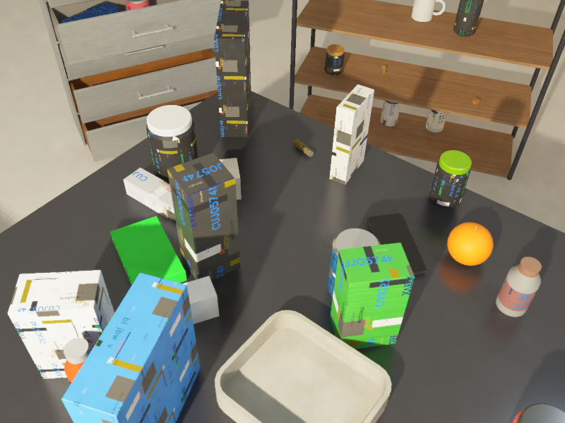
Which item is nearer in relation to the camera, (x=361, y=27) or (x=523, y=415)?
(x=523, y=415)

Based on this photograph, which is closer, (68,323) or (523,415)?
(523,415)

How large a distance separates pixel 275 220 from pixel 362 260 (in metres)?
0.310

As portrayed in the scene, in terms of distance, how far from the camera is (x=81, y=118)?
2.042 m

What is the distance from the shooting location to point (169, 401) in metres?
0.742

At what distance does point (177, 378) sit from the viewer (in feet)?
2.476

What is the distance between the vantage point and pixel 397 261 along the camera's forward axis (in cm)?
78.5

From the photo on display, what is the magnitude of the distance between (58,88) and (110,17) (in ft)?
2.764

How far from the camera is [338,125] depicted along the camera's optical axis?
1053mm

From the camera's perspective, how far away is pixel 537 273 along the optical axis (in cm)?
86.4

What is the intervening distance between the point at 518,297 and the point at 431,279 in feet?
0.463

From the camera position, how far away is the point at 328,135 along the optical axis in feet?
4.103

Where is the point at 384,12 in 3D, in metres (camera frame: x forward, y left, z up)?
(2.034, -0.358, 0.700)

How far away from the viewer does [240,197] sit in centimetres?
109.8

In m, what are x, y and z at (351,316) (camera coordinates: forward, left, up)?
(0.811, -0.096, -0.147)

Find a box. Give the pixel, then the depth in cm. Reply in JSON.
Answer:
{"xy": [233, 67], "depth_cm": 111.9}

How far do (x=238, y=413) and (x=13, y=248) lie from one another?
20.30 inches
